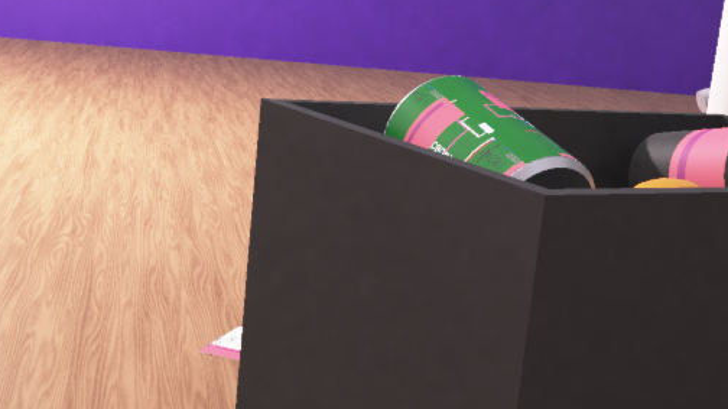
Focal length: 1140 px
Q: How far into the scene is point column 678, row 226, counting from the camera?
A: roughly 48.3cm
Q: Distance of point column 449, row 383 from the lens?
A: roughly 50.0cm
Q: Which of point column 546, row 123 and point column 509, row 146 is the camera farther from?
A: point column 546, row 123
